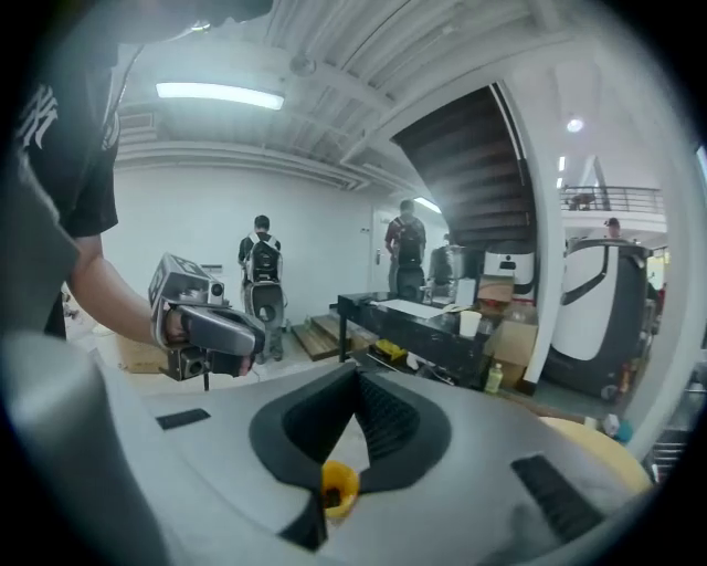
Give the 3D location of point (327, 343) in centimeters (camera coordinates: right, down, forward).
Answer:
(-31.5, 73.3, 196.9)

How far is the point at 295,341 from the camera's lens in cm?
215.9

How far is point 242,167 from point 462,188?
3002mm

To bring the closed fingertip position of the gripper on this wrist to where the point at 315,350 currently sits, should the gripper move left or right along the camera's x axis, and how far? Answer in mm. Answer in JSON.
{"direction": "left", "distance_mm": 419}

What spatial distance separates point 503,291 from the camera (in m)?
1.140

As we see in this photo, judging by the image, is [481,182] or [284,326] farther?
[284,326]

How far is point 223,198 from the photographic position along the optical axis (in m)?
1.776

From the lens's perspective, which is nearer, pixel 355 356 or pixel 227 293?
pixel 355 356

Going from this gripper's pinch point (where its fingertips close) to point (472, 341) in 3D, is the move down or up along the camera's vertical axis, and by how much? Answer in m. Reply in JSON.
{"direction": "down", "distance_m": 0.138}

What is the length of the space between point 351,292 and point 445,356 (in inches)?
99.88

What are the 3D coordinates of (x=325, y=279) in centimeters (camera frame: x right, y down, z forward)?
(-46.2, -6.7, 273.7)

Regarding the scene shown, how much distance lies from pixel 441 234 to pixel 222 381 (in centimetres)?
559.3

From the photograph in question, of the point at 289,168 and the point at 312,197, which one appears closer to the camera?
the point at 289,168

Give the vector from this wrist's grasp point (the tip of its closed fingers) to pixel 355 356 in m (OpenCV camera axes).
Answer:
(0.021, 0.529, 1.161)

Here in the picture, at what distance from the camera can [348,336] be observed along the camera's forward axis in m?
1.951

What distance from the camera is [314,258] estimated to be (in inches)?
102.12

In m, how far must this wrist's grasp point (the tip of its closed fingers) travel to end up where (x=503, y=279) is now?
1.669

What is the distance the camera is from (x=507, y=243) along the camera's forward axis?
1.265 meters

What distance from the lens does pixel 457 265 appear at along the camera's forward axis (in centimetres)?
178.2

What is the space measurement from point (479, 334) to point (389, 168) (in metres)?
2.722

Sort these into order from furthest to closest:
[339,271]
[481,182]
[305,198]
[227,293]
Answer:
[339,271] > [305,198] > [227,293] > [481,182]

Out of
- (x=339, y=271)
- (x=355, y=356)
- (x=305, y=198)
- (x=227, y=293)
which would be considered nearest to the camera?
(x=355, y=356)

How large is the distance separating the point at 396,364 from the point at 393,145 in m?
2.339

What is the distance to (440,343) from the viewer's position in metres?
0.569

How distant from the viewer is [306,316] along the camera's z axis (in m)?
2.434

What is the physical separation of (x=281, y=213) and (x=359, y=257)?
153.0cm

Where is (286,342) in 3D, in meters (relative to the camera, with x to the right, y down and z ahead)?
(-0.902, 0.798, 2.116)
